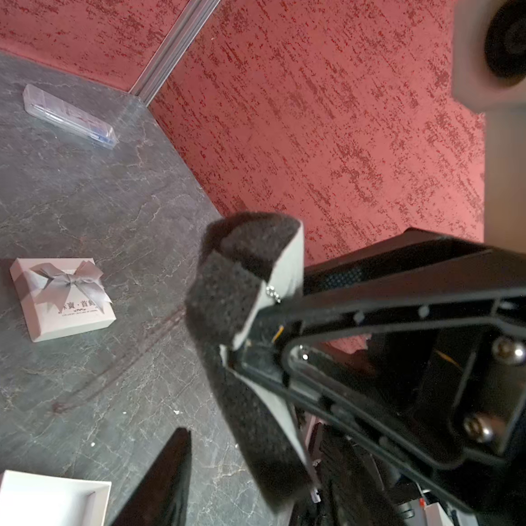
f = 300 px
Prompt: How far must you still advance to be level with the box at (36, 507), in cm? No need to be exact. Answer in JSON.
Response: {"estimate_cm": 6}

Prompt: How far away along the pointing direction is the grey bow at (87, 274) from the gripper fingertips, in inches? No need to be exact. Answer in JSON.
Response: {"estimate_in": 9}

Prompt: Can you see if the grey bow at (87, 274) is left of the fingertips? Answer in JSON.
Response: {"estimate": true}

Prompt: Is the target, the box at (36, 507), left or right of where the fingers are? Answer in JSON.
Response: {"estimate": "left"}

